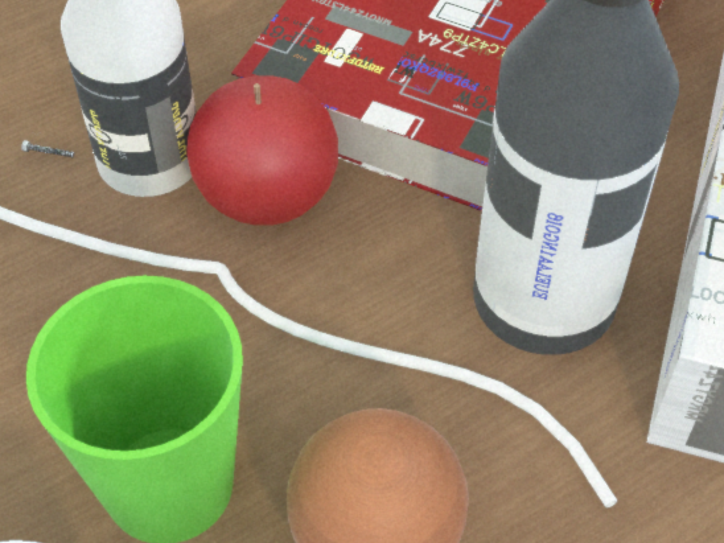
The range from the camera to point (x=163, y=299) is 0.451 m.
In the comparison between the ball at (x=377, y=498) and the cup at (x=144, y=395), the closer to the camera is the ball.
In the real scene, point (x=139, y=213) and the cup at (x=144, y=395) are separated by 0.118 m, point to point.
